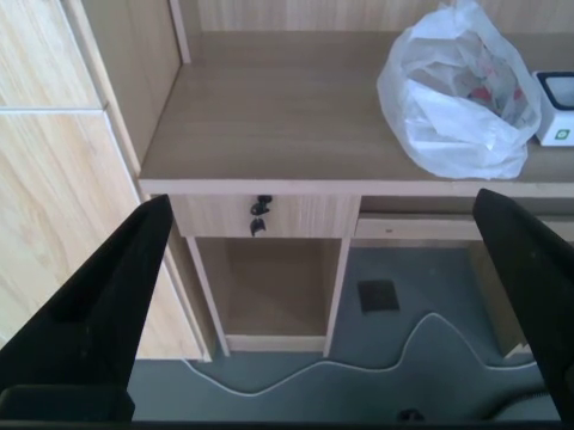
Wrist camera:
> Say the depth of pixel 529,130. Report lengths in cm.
51.6 cm.
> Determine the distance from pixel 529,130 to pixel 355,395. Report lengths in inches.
29.6 in.
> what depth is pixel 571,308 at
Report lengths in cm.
8.4 cm.
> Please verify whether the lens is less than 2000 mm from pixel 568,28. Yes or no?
Yes.
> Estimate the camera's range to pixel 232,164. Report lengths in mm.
552 mm.
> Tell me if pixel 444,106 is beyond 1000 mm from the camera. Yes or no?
No.
